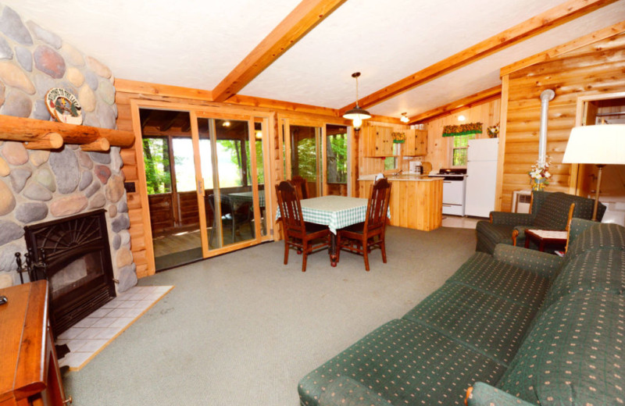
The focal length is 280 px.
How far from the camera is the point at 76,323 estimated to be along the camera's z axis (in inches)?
93.2

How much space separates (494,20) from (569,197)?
6.87 ft

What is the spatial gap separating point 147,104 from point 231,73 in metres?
1.05

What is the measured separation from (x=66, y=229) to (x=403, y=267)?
3.38 metres

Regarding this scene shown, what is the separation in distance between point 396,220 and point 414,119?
303cm

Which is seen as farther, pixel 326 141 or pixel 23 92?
pixel 326 141

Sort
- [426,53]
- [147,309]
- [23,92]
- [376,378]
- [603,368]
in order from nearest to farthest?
1. [603,368]
2. [376,378]
3. [23,92]
4. [147,309]
5. [426,53]

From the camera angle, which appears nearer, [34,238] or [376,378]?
[376,378]

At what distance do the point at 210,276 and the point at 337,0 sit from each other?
3.01 metres

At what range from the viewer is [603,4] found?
2.95 m

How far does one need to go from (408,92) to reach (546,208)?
314cm

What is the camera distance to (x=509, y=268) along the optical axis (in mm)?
2146

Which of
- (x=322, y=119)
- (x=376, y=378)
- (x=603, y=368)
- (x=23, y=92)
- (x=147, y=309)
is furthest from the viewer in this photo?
(x=322, y=119)

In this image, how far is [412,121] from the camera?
7164 millimetres

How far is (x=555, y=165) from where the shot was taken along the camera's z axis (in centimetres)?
443

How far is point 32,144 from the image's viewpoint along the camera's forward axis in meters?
1.95

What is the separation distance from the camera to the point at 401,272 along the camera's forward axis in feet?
10.8

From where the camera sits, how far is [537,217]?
3.22 m

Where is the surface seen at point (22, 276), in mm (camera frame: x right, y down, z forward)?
(-1982, 499, 1921)

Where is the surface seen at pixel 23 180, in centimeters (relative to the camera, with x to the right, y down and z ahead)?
(-202, -16, 197)

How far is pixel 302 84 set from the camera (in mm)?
4094

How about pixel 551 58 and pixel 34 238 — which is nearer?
pixel 34 238

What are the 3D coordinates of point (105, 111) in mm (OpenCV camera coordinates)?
(-2039, -902, 2766)
